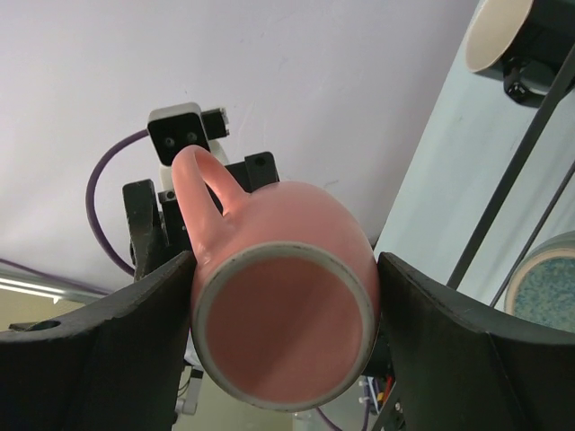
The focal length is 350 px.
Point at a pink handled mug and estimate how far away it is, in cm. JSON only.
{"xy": [286, 285], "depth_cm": 10.4}
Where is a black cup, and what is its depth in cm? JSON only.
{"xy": [519, 39], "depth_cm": 27.8}
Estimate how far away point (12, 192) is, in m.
0.750
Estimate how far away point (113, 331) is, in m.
0.075
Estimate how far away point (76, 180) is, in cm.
74.2
